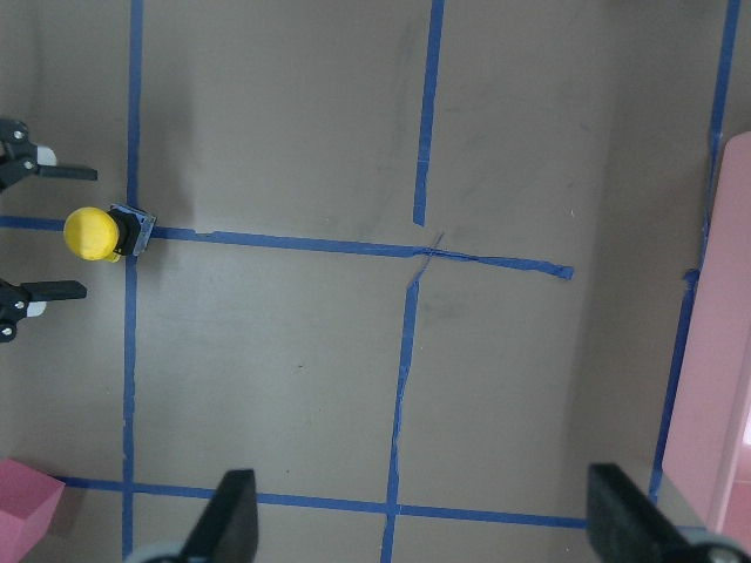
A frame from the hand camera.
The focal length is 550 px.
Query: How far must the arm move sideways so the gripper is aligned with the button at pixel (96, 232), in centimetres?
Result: Centering the tool tip on the button at pixel (96, 232) calls for a sideways translation of 21.3cm left.
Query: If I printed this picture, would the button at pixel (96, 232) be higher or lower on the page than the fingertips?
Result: In the picture, the button at pixel (96, 232) appears higher than the fingertips.
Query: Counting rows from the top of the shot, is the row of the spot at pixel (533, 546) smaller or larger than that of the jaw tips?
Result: The row number is larger for the spot at pixel (533, 546).
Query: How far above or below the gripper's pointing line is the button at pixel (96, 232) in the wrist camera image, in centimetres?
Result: The up/down offset of the button at pixel (96, 232) from the tool axis, in the gripper's frame, is 7.0cm up.
